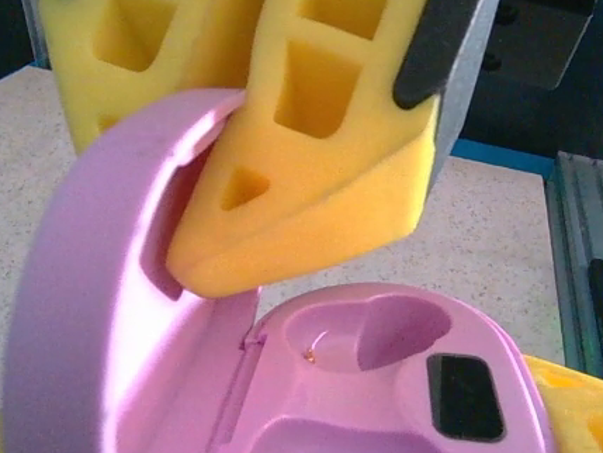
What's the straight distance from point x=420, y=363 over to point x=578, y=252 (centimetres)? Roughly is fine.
52 cm
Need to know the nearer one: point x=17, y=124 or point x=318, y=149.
point x=318, y=149
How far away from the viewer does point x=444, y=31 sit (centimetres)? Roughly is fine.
6 cm
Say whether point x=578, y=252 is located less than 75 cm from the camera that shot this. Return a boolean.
true
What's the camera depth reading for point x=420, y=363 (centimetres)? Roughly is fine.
7 cm
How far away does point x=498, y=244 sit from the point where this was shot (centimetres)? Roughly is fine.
53 cm
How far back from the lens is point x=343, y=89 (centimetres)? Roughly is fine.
7 cm
